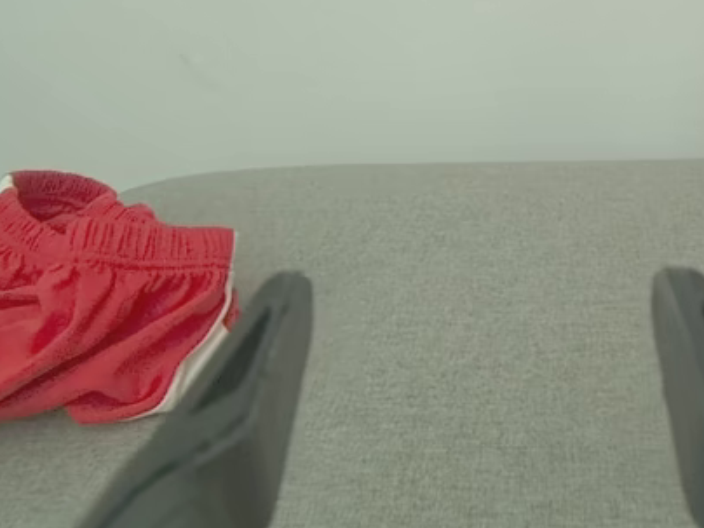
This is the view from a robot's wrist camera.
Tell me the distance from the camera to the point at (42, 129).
0.777 m
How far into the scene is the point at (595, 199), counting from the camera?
0.440 m
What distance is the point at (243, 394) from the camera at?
0.091 m
